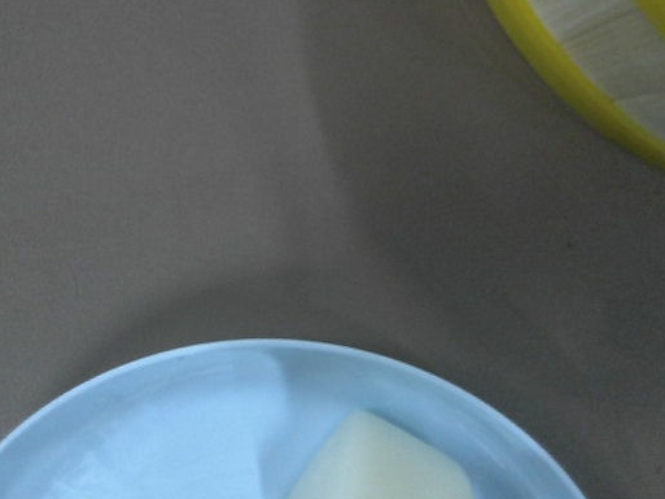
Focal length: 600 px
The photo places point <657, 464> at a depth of 17 cm.
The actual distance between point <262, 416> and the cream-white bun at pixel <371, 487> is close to 3 cm.
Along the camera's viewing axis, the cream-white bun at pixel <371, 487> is 14 cm out.
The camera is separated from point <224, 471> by 16 cm.
